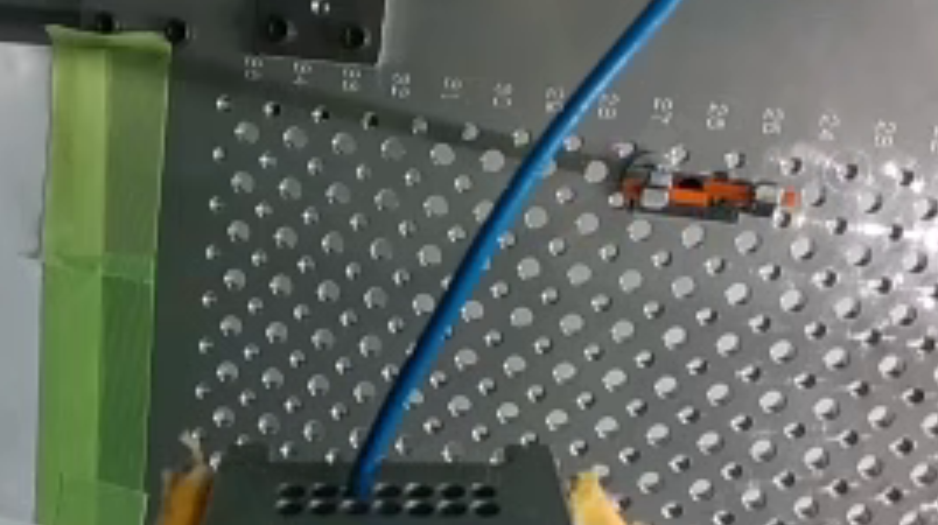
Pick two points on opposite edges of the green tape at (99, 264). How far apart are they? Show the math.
Real span ≈ 4.9 cm
Edges: (40, 370), (149, 376)
Span in the image = sqrt((149 - 40)^2 + (376 - 370)^2) = 109 px
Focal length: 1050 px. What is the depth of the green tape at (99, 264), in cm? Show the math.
Depth = focal length * real span / span in the image = 1050 * 4.9 / 109 = 47.2 cm
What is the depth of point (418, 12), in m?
0.406
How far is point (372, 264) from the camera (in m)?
0.428
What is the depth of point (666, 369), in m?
0.418
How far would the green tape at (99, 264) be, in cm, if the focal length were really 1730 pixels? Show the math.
Depth = focal length * real span / span in the image = 1730 * 4.9 / 109 = 77.8 cm
